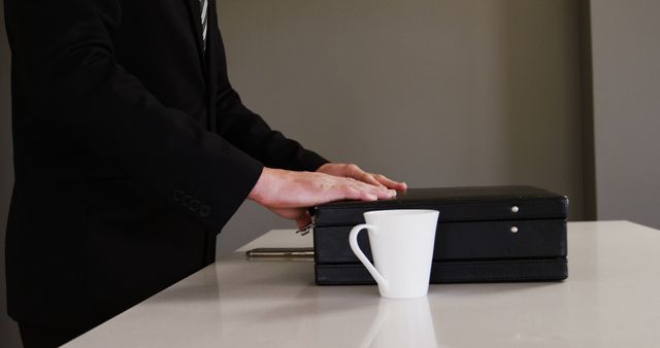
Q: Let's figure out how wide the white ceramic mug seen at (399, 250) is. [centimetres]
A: Approximately 10.6cm.
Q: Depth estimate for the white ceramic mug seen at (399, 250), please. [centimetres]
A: Approximately 154.2cm.
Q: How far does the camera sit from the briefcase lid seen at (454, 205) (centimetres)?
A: Approximately 164.4cm.
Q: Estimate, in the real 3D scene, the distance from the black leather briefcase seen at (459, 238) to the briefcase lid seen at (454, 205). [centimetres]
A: Approximately 4.3cm.
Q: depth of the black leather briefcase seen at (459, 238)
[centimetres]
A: Approximately 164.8cm.
